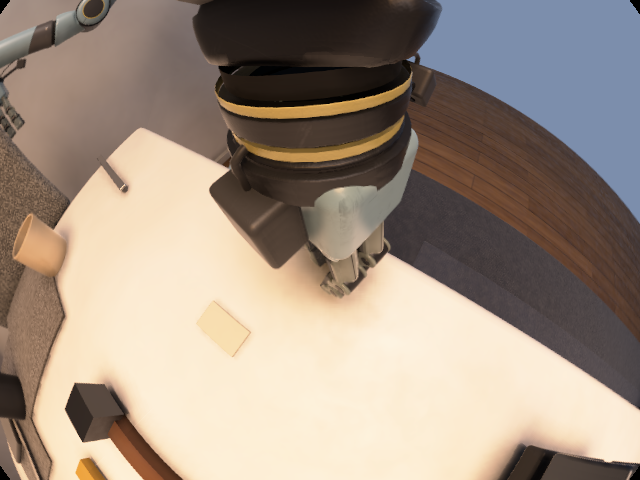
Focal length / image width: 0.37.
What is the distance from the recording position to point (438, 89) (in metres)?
1.71

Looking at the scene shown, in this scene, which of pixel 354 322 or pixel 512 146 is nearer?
pixel 354 322

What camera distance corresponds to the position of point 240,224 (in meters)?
0.07

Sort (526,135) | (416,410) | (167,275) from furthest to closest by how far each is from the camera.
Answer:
(526,135)
(167,275)
(416,410)

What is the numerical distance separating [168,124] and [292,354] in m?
1.21

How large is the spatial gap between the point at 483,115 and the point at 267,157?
7.656ft

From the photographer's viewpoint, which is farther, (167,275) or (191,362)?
(167,275)

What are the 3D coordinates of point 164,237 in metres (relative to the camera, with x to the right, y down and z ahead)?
(-0.190, -0.003, 0.245)

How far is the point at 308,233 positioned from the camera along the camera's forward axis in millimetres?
100

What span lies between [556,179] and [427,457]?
2.25 m

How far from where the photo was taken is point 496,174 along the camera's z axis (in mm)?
1211

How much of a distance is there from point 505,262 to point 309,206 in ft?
4.18

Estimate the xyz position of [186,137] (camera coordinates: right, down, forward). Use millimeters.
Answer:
(-708, -543, 1032)

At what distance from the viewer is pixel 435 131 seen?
1.40 meters

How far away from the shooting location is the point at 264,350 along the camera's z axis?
0.613 feet

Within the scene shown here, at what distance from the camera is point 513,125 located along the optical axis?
1.50m

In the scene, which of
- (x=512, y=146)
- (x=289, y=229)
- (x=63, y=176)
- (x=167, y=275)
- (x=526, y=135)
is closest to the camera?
(x=289, y=229)

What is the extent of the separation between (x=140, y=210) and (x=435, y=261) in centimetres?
104.3

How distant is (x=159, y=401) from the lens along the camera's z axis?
160mm

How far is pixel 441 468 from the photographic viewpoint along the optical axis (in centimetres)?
12.1

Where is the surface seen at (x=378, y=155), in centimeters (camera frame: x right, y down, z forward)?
(1.7, -2.5, 6.5)

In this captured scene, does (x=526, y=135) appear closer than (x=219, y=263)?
No

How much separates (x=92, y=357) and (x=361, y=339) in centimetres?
33.4
